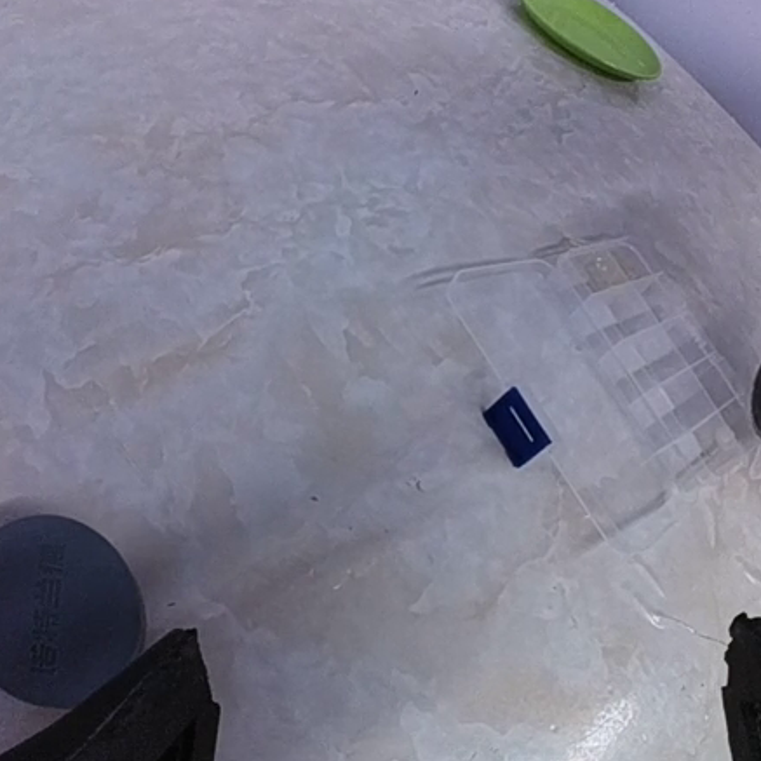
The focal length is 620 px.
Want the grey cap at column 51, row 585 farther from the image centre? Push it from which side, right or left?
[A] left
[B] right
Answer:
[B]
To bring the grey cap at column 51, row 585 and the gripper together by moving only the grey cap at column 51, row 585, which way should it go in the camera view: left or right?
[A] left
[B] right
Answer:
[B]
